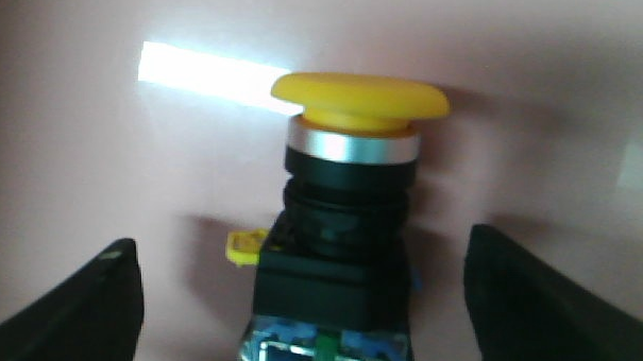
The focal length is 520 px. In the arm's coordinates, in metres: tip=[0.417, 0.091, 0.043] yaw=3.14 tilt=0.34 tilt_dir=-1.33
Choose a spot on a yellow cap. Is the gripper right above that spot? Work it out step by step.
Yellow cap: at (341, 102)
Going straight down, the gripper lands at: (312, 273)
Error right in the picture ≈ 0.007 m
Error up in the picture ≈ 0.037 m
Picture right, in the arm's axes = (cos(yaw), sin(yaw)) = (cos(3.14), sin(3.14)) = (-1.000, 0.002)
Picture up, in the arm's axes = (-sin(yaw), cos(yaw)) = (-0.002, -1.000)
Move = error right × picture right + error up × picture up = 0.007 × (-1.000, 0.002) + 0.037 × (-0.002, -1.000) = (-0.007, -0.037) m
New position = tip + move = (0.417, 0.091) + (-0.007, -0.037) = (0.410, 0.054) m
Length of the move = √((-0.007)² + (-0.037)²) = 0.038 m
Lined up (within 0.02 m)? 0.038 ≥ 0.02, so no
